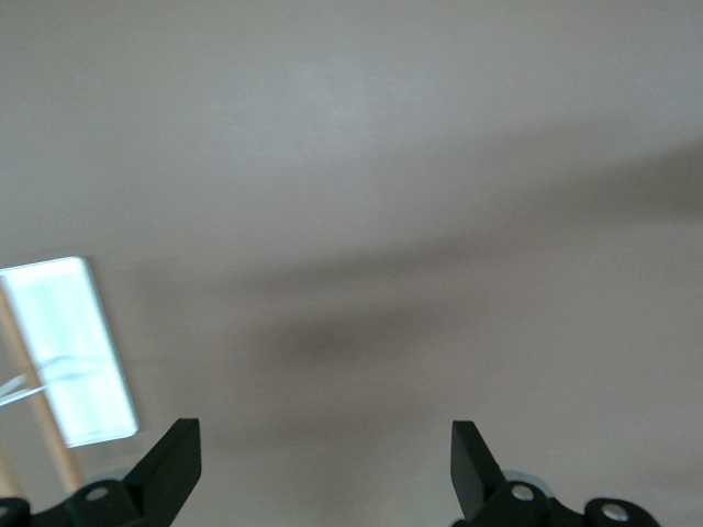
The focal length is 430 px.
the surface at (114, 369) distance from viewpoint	526 millimetres
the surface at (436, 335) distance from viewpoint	535 millimetres
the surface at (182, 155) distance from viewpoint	473 millimetres
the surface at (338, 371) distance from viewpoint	542 millimetres
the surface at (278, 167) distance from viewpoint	480 millimetres
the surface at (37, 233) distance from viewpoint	489 millimetres
